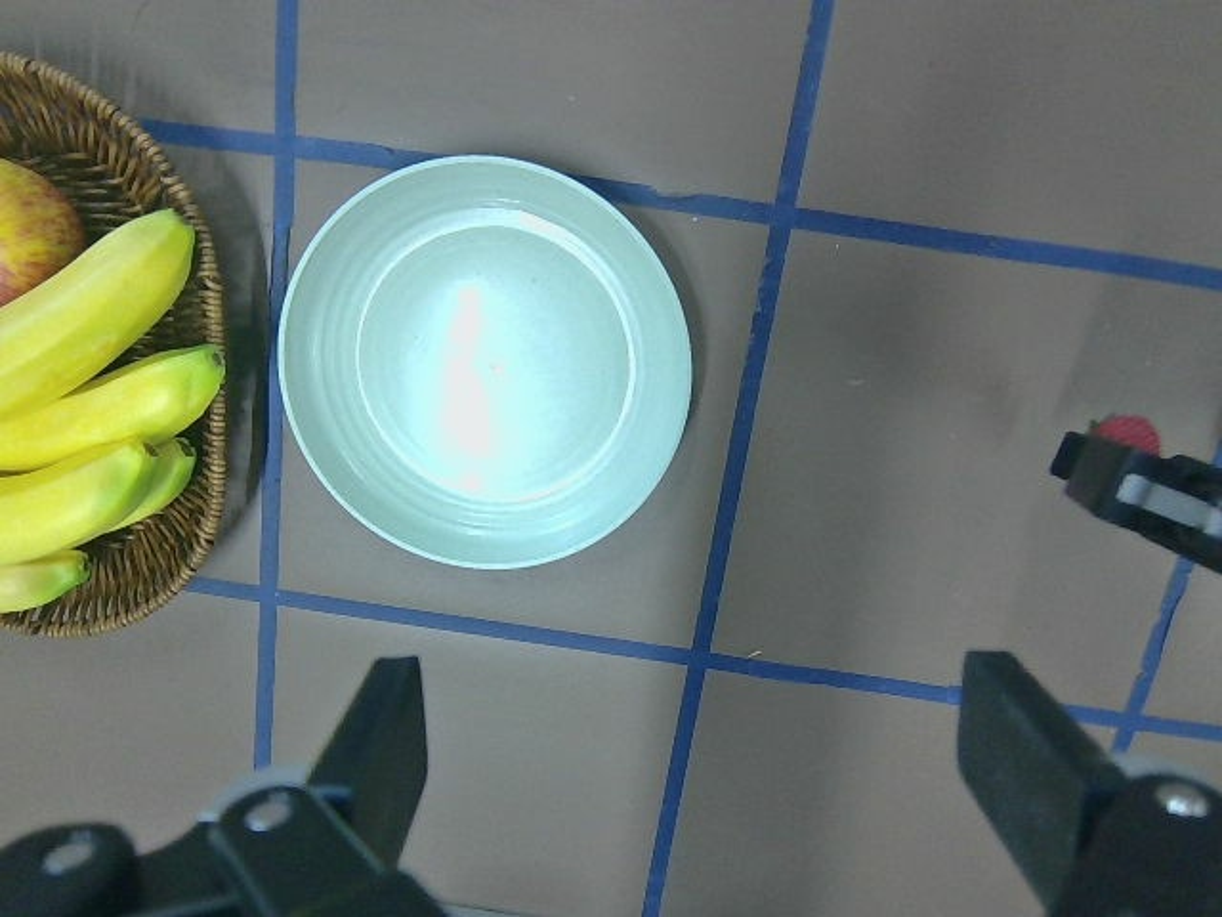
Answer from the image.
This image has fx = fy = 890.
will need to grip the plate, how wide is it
Approximately 19.6 cm.
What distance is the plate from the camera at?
Somewhere near 44.0 cm.
